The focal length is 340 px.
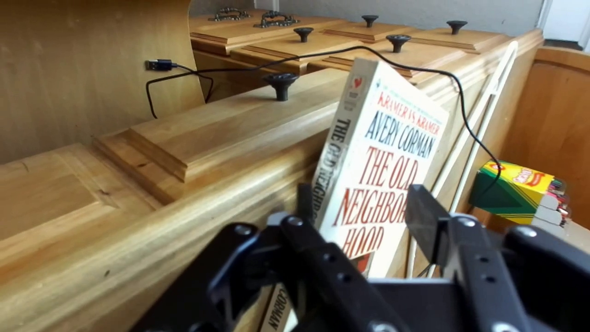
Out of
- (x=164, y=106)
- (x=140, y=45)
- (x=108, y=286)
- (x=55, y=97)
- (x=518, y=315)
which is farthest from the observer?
(x=164, y=106)

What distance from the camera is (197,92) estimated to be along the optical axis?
49.5 cm

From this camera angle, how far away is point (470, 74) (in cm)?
33.8

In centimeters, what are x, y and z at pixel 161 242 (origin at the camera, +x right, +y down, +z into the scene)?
(-5.3, 2.9, 13.1)

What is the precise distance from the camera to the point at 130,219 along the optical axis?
15.3cm

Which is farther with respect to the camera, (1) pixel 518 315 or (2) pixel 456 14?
(2) pixel 456 14

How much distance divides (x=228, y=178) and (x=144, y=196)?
0.052m

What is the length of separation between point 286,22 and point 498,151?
1.442ft

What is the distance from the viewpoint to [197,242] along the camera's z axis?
0.460ft

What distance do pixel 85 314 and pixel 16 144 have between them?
13.89 inches

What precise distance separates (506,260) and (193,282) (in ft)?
0.331

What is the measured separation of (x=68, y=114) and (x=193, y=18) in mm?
433

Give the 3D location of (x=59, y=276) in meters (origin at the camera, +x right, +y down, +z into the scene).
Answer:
(-0.078, 0.036, 0.111)

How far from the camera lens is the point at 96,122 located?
1.371 ft

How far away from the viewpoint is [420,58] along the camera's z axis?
39.0 centimetres

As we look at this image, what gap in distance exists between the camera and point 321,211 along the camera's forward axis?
154mm

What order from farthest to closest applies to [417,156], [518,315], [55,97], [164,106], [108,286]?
[164,106] → [55,97] → [417,156] → [108,286] → [518,315]

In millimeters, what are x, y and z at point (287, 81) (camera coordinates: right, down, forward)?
(-8, -65, 259)

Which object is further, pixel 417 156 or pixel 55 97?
pixel 55 97

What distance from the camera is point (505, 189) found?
0.475m

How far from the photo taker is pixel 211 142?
0.209 metres

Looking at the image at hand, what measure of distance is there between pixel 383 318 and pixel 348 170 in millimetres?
95

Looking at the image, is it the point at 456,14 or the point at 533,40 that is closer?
the point at 533,40
